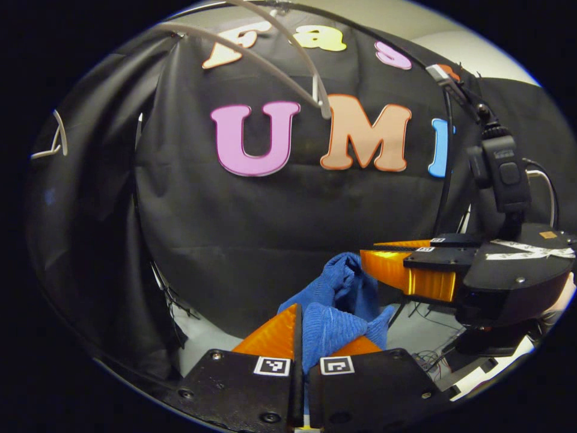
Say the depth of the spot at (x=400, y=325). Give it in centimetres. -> 78.5 centimetres
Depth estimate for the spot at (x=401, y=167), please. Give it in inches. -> 21.5 inches
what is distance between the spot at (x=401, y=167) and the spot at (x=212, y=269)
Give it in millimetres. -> 789 millimetres
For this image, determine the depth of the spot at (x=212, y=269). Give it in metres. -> 0.656 metres
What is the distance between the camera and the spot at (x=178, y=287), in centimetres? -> 69.4 centimetres
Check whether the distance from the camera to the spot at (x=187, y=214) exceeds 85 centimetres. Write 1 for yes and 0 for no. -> 0
